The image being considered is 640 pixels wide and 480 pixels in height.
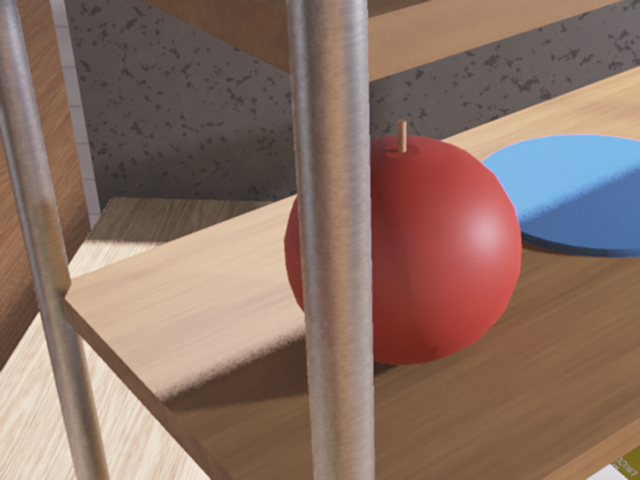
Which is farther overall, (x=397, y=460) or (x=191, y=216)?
(x=191, y=216)

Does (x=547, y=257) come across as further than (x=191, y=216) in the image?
No

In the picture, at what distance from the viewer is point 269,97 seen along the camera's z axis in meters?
0.739

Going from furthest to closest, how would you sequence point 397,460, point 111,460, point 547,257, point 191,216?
1. point 191,216
2. point 111,460
3. point 547,257
4. point 397,460

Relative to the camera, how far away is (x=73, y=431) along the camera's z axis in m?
0.420

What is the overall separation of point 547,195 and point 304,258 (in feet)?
0.818

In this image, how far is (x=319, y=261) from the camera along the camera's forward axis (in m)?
0.198

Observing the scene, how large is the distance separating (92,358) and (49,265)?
0.253 meters

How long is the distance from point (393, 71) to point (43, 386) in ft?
1.502

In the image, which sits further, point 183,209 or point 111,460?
point 183,209

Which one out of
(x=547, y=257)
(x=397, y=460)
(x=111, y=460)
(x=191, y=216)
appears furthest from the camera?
(x=191, y=216)

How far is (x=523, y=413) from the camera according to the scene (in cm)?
31.7

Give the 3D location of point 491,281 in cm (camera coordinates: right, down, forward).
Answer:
(5.2, 1.3, 30.8)

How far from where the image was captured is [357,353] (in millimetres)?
210

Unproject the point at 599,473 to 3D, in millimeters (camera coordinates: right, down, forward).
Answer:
(111, 93, 404)

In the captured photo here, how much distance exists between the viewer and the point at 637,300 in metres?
0.367

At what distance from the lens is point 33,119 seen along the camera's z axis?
1.155 ft

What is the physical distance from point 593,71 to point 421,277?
448mm

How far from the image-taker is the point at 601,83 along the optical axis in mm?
541

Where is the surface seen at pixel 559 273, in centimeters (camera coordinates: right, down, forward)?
(9.1, 1.3, 38.4)

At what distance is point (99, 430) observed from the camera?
42.8 cm

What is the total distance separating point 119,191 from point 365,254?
24.43 inches

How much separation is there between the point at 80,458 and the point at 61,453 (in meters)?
0.129
